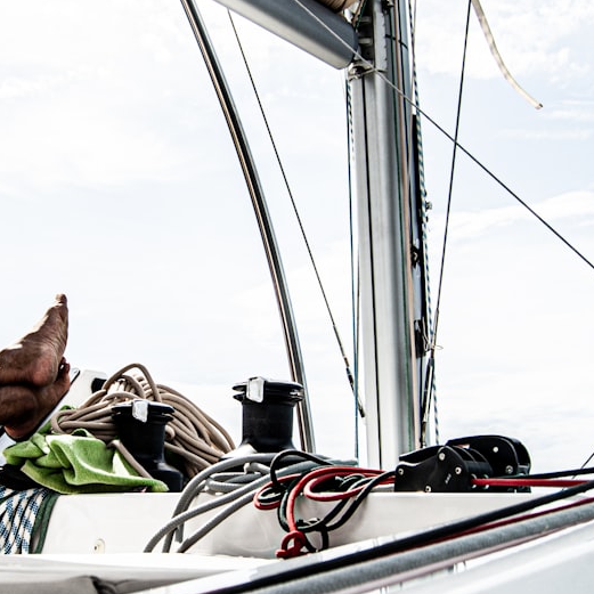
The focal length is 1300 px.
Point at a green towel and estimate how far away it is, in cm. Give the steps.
Position in the image: (76, 465)
Edge pixels: (3, 449), (168, 487)
Size in pixels = √((168 - 3)² + (487 - 449)²) = 169 px
Actual size ≈ 47.5 cm
Distance = focal length · actual size / size in pixels = 1300 · 47.5 / 169 = 365.4 cm
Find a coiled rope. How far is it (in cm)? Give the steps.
Position in the image: (180, 430)
Edge pixels: (55, 414), (235, 446)
Size in pixels = √((235 - 55)² + (446 - 414)²) = 183 px
Actual size ≈ 57.2 cm
Distance = focal length · actual size / size in pixels = 1300 · 57.2 / 183 = 406.3 cm
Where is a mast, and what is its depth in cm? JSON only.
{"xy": [389, 224], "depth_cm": 480.4}
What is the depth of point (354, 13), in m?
5.292
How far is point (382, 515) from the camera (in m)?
2.697
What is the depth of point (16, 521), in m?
3.599
